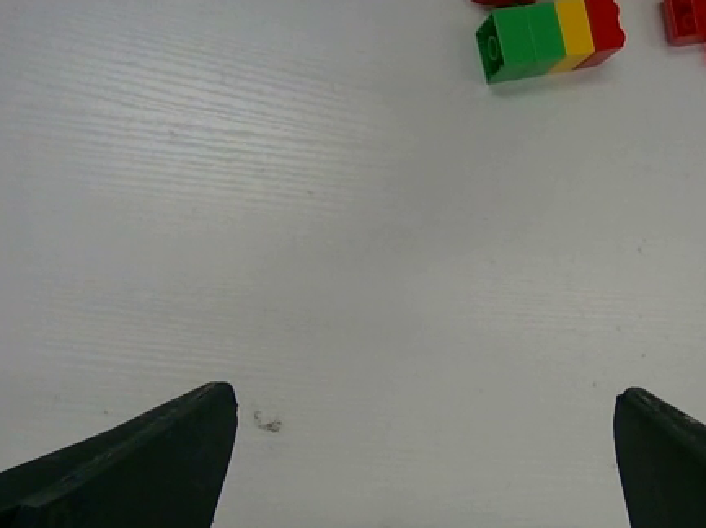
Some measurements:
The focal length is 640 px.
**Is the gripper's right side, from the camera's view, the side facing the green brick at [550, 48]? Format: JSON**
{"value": "yes"}

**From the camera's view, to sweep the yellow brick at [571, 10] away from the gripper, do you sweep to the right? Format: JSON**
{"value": "yes"}

